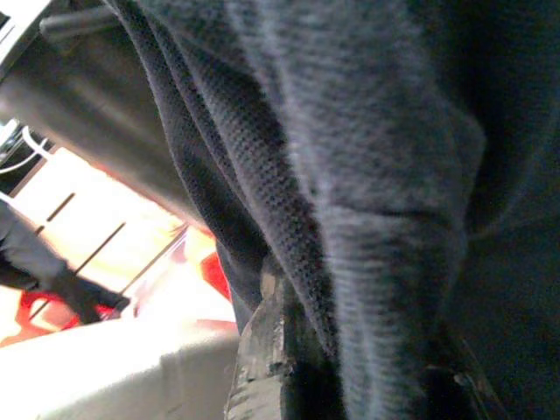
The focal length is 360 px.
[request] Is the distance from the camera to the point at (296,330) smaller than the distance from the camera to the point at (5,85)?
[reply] Yes.
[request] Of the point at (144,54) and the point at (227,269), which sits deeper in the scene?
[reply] The point at (227,269).
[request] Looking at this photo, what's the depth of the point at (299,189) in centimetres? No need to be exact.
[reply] Approx. 6 cm.
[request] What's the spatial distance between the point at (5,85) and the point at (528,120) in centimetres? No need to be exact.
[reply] Approx. 31 cm.
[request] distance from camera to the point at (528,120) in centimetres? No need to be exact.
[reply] Approx. 7 cm.
